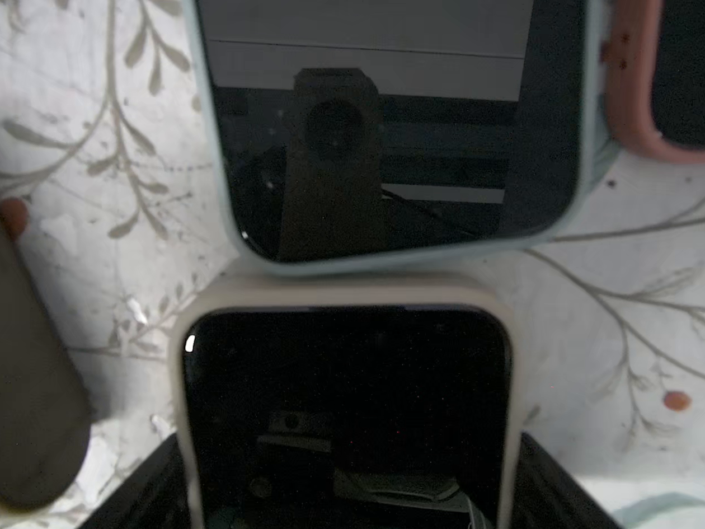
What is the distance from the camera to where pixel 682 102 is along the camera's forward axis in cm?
6.9

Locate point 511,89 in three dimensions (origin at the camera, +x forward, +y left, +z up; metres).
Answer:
(0.068, -0.030, 0.031)

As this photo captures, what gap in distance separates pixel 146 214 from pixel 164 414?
0.150ft

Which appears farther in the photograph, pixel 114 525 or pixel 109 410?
pixel 109 410

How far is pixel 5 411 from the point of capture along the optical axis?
7.2 cm

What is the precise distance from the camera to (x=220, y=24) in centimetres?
6.7

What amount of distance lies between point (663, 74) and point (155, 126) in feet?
0.328

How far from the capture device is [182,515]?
80 mm

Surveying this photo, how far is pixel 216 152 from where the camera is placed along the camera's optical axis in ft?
0.235

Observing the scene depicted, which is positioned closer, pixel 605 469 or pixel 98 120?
pixel 98 120

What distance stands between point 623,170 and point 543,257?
2.4 cm

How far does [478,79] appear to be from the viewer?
2.67 inches

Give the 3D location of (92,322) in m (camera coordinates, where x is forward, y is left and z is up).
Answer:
(0.087, 0.059, -0.012)

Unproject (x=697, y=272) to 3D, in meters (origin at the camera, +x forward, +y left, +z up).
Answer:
(0.087, -0.081, -0.002)

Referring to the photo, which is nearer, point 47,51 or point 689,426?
point 47,51

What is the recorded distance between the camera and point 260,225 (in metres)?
0.074

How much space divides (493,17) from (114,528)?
0.340 feet

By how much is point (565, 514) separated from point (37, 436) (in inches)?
4.07

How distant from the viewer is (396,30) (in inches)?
2.62

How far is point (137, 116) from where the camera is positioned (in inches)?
2.98
